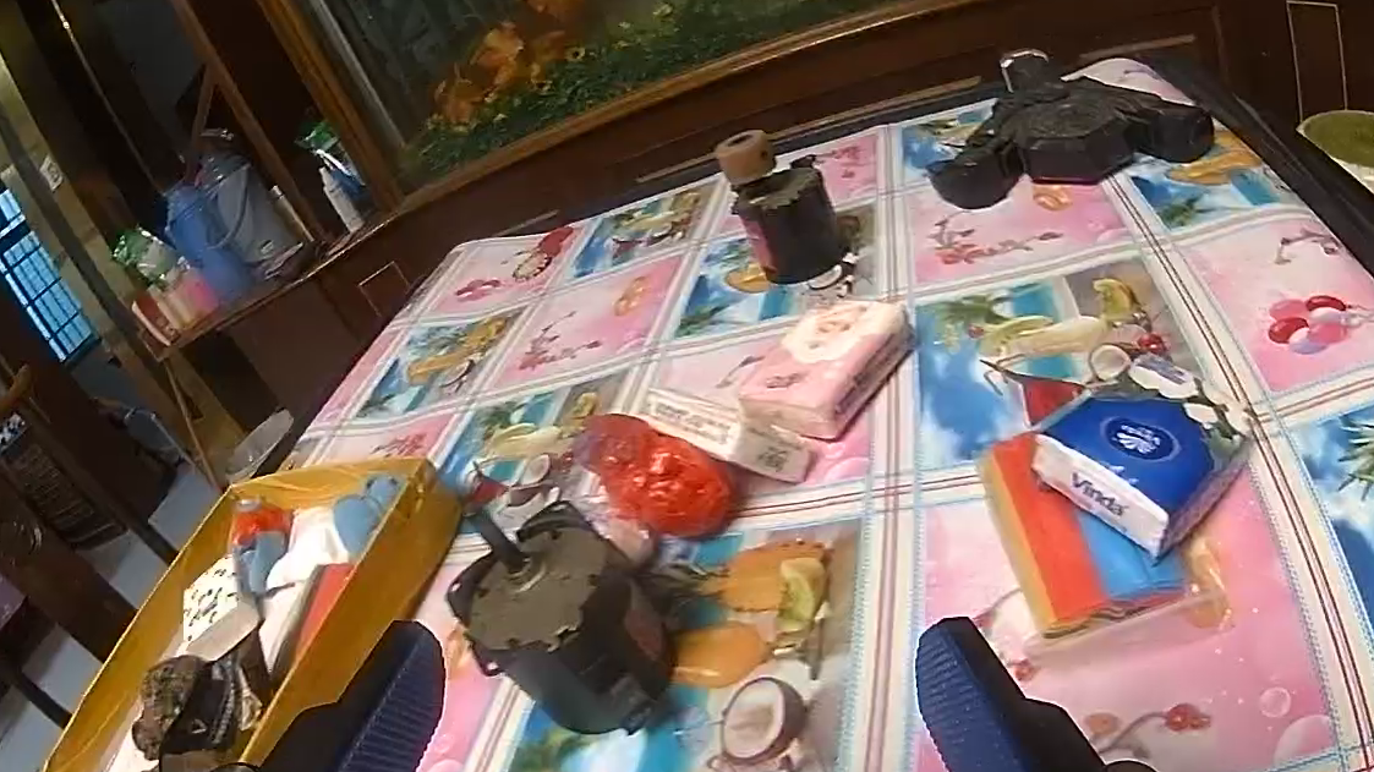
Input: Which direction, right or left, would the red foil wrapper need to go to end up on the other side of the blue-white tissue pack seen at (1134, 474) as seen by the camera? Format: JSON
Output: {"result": "right"}
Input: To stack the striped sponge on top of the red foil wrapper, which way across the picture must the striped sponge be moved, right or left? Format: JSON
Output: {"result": "left"}
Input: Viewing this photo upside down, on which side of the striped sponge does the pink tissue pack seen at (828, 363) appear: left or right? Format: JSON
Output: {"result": "right"}
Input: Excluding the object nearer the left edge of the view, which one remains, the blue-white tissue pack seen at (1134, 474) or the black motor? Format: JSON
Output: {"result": "the blue-white tissue pack"}
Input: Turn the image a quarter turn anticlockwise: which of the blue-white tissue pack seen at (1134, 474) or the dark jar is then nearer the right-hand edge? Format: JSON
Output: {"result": "the blue-white tissue pack"}
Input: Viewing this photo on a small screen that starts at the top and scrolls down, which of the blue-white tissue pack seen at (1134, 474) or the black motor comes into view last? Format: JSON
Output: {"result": "the black motor"}
